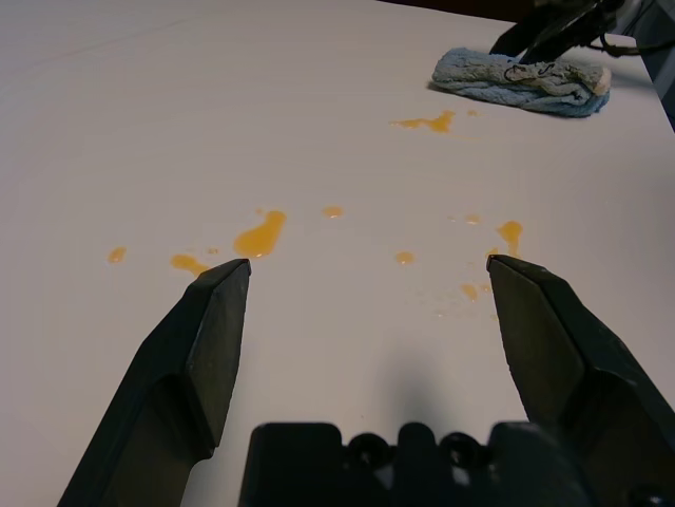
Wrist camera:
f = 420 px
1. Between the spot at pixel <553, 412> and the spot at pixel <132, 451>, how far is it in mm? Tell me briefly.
Approximately 82 mm.
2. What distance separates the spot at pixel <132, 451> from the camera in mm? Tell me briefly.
Approximately 69 mm.
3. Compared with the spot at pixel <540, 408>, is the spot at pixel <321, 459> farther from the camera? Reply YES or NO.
NO
